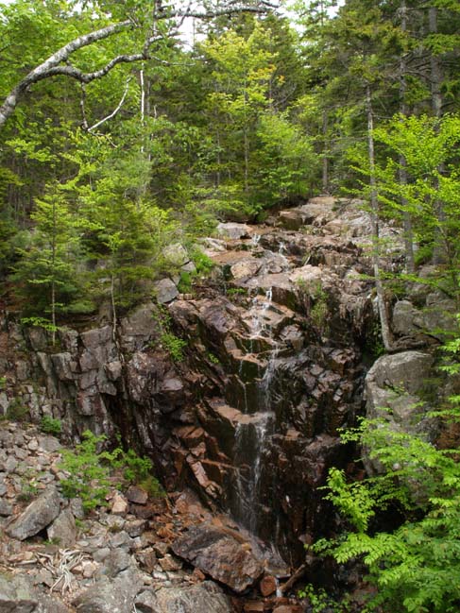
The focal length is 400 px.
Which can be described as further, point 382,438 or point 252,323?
point 252,323

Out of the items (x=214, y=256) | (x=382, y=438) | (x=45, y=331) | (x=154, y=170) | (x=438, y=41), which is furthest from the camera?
(x=154, y=170)

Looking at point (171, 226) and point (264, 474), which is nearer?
point (264, 474)

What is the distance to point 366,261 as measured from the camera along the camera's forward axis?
14719 mm

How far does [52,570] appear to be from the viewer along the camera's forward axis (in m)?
7.60

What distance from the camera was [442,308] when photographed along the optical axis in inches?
376

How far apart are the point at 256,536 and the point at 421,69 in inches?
614

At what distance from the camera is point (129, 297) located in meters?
13.8

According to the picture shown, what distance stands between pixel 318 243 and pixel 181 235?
5.69 m

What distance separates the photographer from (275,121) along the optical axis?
1997 cm

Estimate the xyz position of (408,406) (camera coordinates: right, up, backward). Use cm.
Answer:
(406, -228, -899)

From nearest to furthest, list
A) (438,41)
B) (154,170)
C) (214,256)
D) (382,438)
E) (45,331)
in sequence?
(382,438), (438,41), (45,331), (214,256), (154,170)

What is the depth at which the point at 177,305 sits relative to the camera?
14117 mm

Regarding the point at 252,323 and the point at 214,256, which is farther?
the point at 214,256

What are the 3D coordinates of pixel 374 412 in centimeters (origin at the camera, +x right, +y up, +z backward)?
(359, -263, -982)

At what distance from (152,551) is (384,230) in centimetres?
1413

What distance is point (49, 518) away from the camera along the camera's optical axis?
8.53 meters

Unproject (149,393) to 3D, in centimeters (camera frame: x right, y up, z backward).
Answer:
(-262, -283, -1289)

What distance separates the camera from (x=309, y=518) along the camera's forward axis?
10219 millimetres

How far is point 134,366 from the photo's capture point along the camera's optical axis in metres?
13.2

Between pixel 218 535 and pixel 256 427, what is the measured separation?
292cm

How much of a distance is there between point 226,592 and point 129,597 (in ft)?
8.41

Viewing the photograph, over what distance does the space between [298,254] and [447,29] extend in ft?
30.0
